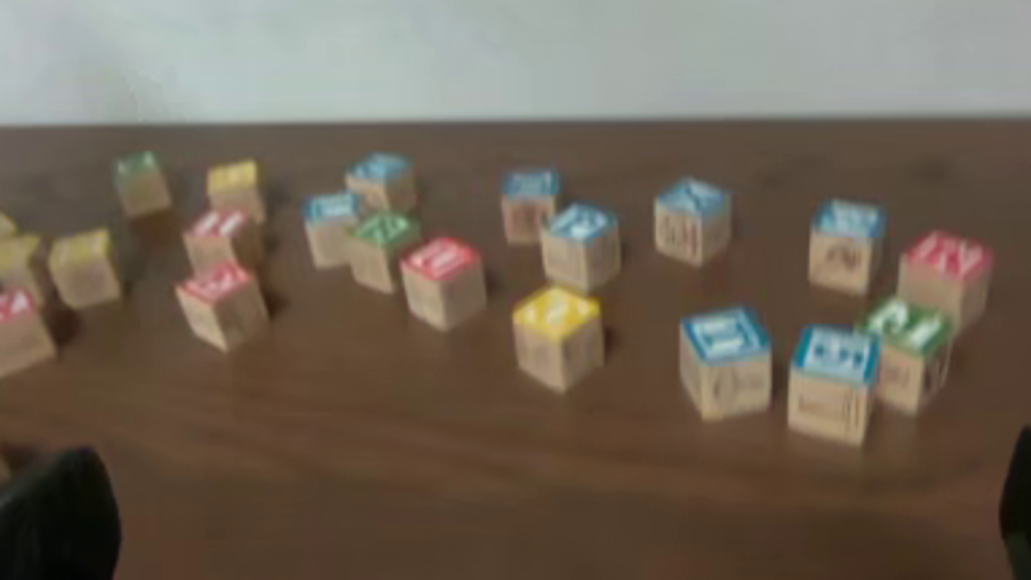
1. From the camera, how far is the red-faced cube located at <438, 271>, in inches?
approx. 16.8in
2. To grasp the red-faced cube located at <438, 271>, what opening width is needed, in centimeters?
approx. 4.0cm
